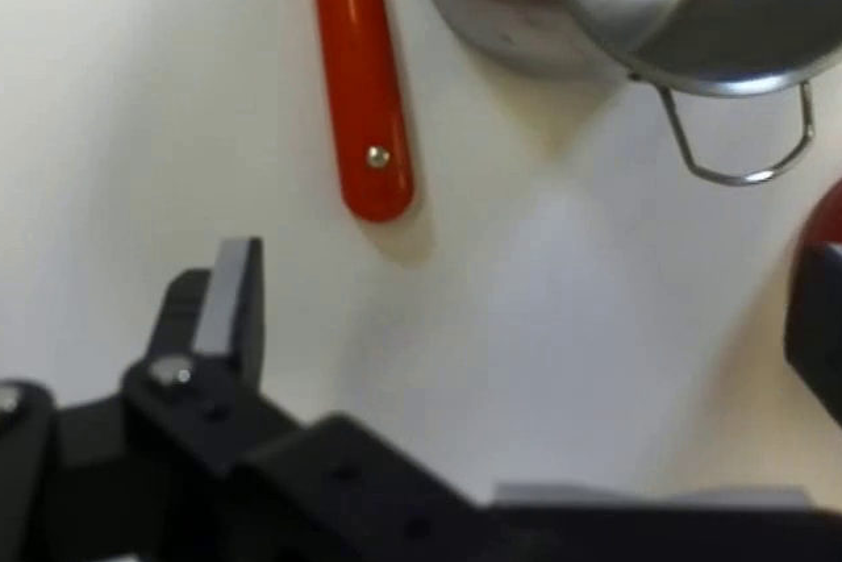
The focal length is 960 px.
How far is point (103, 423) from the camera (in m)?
0.115
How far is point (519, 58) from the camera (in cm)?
23.4
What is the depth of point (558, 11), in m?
0.178
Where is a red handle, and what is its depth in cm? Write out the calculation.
Pixel: (357, 37)
Opposite edges: (321, 45), (390, 33)
Span in the image = √((390 - 321)² + (45 - 33)²) = 70 px
Real span ≈ 1.6 cm
Distance from the camera = focal length × real span / span in the image = 960 × 1.6 / 70 = 21.9 cm
